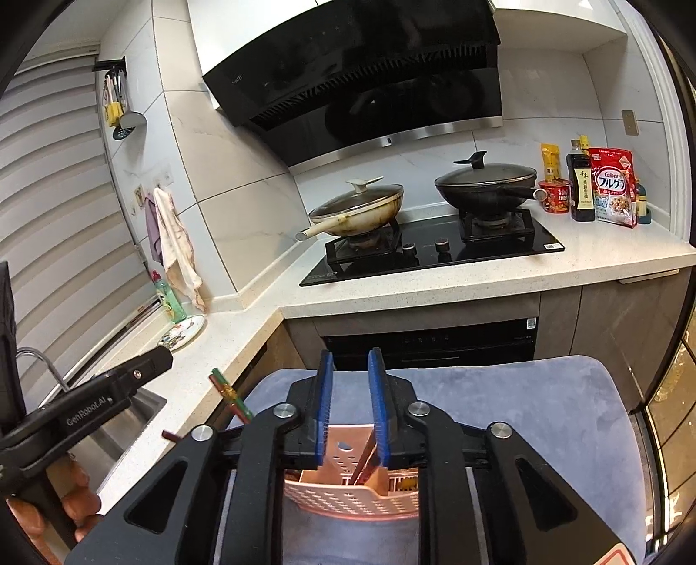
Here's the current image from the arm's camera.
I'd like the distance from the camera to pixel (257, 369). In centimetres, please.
62.6
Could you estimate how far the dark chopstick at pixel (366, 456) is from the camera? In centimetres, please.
24.2
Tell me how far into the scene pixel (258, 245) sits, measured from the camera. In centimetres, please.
89.1
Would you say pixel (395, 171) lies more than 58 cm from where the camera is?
Yep
